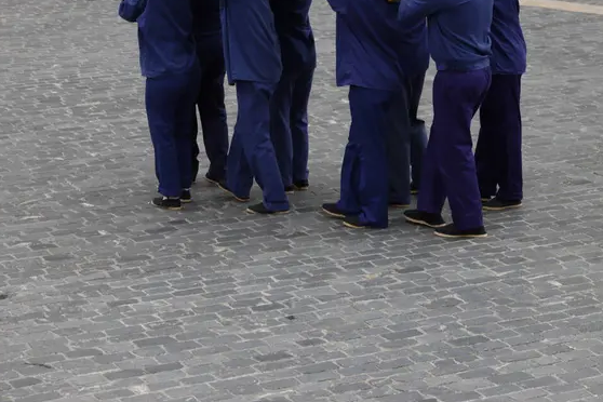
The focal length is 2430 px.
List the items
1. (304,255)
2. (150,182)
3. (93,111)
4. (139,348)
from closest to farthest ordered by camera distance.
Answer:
(139,348)
(304,255)
(150,182)
(93,111)

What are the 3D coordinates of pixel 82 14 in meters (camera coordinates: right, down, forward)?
(-2.62, -2.23, 29.05)

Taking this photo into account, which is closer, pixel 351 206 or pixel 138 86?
pixel 351 206

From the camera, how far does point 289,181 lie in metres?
16.8

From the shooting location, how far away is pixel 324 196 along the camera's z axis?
54.5 feet

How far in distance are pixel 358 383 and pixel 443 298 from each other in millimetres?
1928

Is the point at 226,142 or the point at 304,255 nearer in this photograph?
the point at 304,255

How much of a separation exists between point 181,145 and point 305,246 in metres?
2.12

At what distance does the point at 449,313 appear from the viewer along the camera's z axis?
12809mm

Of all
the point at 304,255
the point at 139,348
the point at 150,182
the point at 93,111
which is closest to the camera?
the point at 139,348

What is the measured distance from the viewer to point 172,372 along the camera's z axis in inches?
457

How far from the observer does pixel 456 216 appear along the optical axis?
14.9m

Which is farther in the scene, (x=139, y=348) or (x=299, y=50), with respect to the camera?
(x=299, y=50)

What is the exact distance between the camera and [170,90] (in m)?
16.1

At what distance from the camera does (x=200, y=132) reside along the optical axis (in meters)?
19.3

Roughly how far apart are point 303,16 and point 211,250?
83.6 inches

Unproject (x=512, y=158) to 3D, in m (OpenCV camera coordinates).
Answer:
(1.39, -0.28, 15.96)

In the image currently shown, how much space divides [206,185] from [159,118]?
113 centimetres

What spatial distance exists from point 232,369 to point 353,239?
11.3 ft

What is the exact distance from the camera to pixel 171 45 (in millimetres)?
15900

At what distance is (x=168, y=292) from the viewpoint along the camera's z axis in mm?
13471

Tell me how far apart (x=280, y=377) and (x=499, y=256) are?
314 centimetres

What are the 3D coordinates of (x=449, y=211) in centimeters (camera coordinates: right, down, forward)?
(97, 7, 1601)
